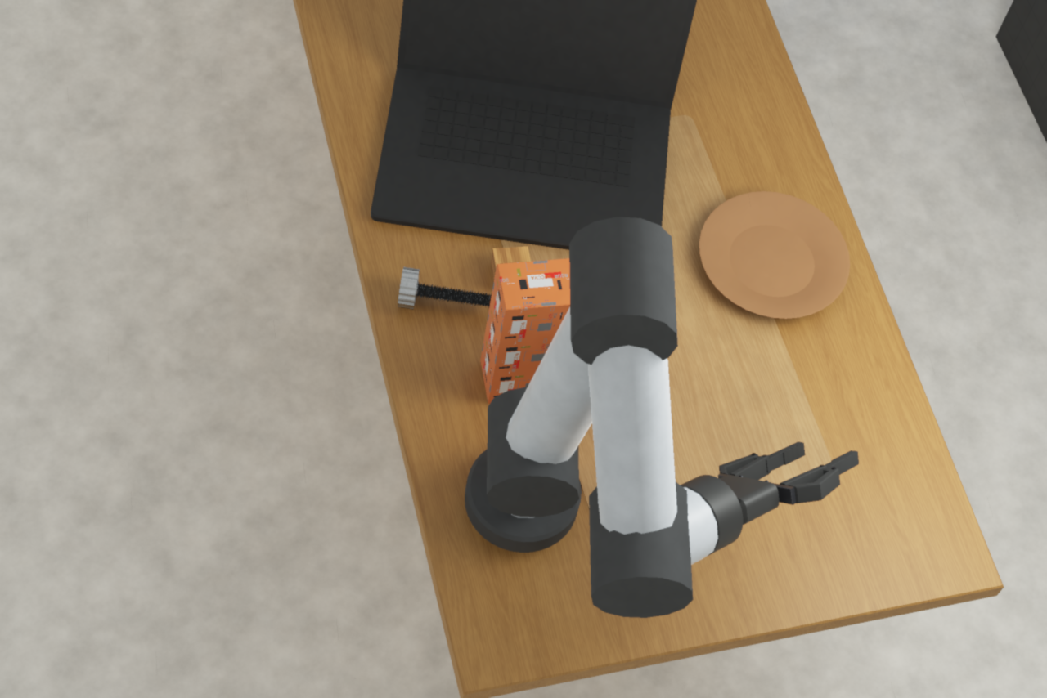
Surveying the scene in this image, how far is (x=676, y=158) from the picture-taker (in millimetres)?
2304

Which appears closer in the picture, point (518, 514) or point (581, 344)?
point (581, 344)

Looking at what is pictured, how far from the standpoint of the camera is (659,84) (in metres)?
2.303

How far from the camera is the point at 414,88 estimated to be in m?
2.301

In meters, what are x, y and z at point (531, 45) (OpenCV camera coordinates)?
(0.010, -0.379, 2.275)

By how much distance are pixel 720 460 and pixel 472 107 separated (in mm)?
560

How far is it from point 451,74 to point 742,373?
541 millimetres

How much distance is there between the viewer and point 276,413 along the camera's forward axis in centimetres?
275.2

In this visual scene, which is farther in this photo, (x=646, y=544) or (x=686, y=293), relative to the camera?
(x=686, y=293)

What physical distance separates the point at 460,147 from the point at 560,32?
189mm

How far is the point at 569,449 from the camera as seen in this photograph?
186.1 centimetres

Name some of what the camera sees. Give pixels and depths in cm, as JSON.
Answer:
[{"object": "bolt", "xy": [426, 291], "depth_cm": 212.7}, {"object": "laptop", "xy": [530, 115], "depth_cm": 229.9}]

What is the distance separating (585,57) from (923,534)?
0.720 metres

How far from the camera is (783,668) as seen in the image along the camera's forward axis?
8.620 feet

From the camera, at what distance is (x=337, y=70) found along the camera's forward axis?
2.320 meters

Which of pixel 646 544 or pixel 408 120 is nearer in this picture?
pixel 646 544

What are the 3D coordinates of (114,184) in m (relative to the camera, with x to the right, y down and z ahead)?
(-0.657, -0.265, 2.935)

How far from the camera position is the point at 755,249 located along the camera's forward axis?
2239 mm
